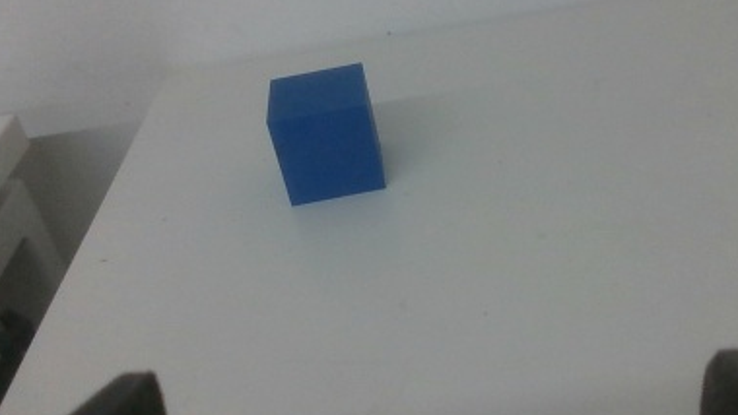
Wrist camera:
Let me check the distance from the spot at column 371, row 45 to the spot at column 589, row 61. Answer in centimetres. -> Approx. 16.3 cm
Range to the spot at column 437, row 6? Answer in centimetres. -> Approx. 61.2 cm
What's the camera depth reading for the spot at column 371, row 45? Answer in centimetres. -> Approx. 62.4 cm
What's the distance to the spot at column 589, row 61 from the camera position? Answer in centimetres. -> Approx. 53.2 cm
